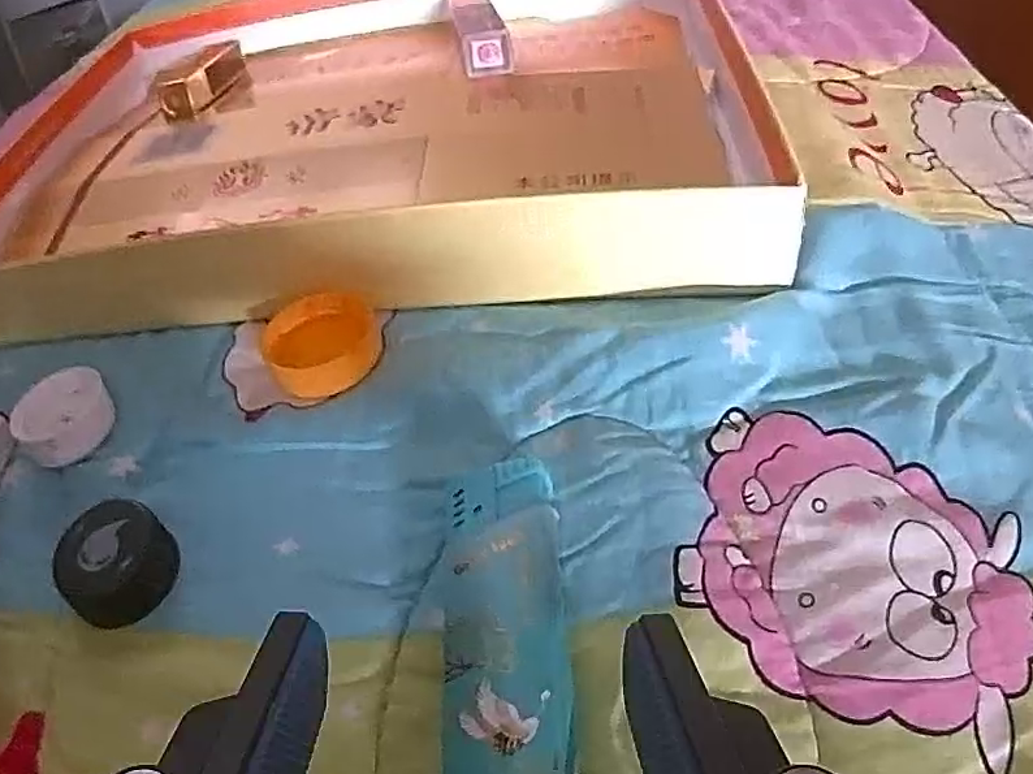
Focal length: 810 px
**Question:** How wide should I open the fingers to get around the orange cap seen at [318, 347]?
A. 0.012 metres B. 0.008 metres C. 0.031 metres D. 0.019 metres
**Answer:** C

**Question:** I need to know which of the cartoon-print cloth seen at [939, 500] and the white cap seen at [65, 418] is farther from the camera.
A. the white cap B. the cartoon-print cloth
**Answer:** A

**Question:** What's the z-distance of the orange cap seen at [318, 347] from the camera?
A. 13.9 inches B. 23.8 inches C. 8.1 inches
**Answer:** C

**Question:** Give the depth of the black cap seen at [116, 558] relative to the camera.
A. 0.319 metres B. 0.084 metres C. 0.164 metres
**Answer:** C

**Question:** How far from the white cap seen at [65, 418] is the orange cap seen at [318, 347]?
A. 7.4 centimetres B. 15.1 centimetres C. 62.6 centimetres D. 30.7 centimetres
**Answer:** A

